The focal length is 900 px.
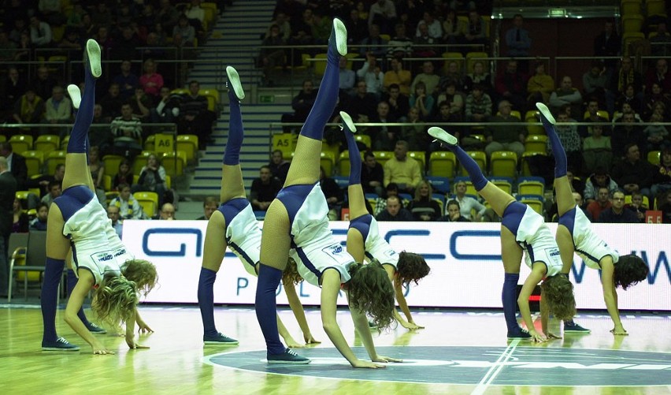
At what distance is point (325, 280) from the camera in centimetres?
655

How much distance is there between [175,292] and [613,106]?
8.49 m

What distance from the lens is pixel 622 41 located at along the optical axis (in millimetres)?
18547

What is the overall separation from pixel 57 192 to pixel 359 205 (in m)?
6.56

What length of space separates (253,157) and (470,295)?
5.96 m

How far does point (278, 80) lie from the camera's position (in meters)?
19.1

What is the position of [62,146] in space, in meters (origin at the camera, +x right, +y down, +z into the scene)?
(-4.88, -0.92, 16.19)

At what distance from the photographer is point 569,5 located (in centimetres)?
2169

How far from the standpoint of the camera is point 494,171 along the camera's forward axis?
14.5 metres

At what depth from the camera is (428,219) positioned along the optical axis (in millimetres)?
13461

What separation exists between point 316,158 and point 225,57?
44.8ft

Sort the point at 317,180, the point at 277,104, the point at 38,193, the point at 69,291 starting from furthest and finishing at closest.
the point at 277,104, the point at 38,193, the point at 69,291, the point at 317,180

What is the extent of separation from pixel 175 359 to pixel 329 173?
840cm

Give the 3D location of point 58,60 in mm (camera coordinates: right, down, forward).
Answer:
(-5898, -2920, 19266)

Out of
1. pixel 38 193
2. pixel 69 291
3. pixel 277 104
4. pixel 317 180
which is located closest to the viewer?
pixel 317 180

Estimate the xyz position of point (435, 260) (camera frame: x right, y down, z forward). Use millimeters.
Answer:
(1422, 899, 12906)

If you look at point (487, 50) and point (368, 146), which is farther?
point (487, 50)

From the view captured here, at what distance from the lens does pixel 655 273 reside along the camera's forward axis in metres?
12.6

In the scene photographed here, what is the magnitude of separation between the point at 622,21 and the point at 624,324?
10170 mm

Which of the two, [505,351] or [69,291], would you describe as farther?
[69,291]

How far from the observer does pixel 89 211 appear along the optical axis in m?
7.88

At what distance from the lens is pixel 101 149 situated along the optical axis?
16.0 metres

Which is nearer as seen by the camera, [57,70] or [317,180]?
[317,180]
